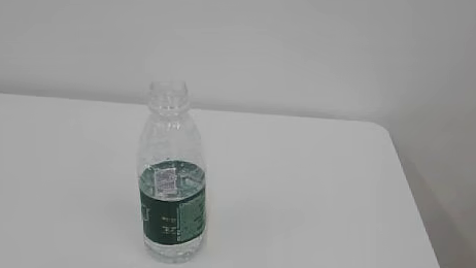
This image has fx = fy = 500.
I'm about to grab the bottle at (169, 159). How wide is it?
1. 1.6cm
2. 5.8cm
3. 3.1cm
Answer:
2. 5.8cm
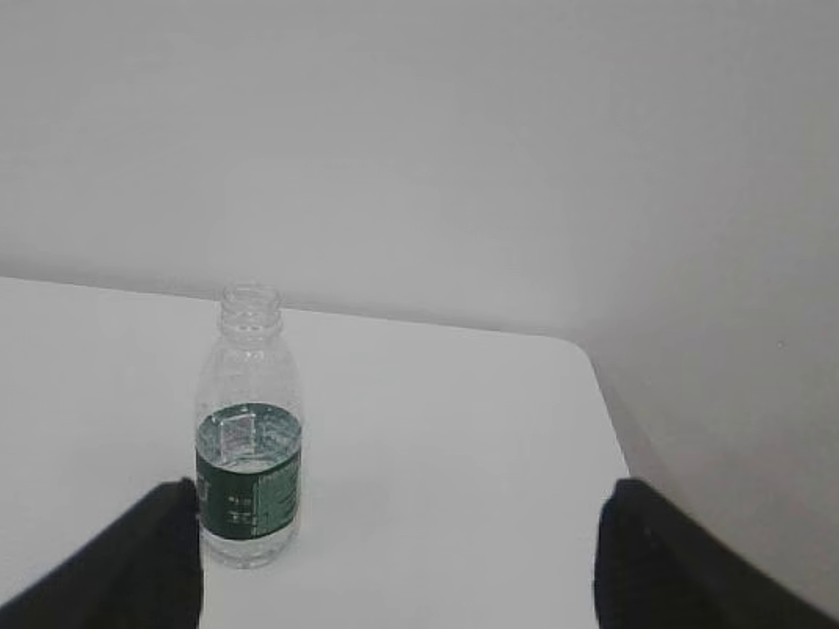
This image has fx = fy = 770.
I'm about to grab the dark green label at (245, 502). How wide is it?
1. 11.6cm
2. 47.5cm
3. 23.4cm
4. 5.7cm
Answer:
4. 5.7cm
